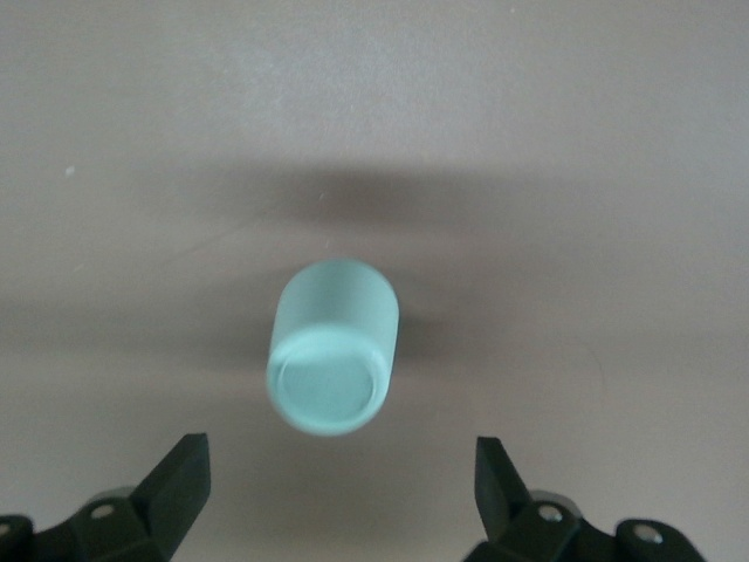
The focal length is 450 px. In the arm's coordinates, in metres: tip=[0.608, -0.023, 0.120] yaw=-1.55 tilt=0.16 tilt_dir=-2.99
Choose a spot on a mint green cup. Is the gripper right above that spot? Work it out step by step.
Mint green cup: pixel (334, 347)
Where the gripper would land: (350, 387)
Gap right in the image ≈ -0.007 m
Gap up in the image ≈ 0.020 m
Image right, in the arm's axes = (cos(yaw), sin(yaw)) = (cos(-1.55), sin(-1.55)) = (0.021, -1.000)
Image up, in the arm's axes = (-sin(yaw), cos(yaw)) = (1.000, 0.021)
Move = gap right × image right + gap up × image up = -0.007 × (0.021, -1.000) + 0.020 × (1.000, 0.021) = (0.020, 0.007) m
New position = tip + move = (0.608, -0.023) + (0.020, 0.007) = (0.628, -0.016) m
Distance to move = √(0.020² + 0.007²) = 0.021 m
Lined up (within 0.02 m)? 0.021 ≥ 0.02, so no
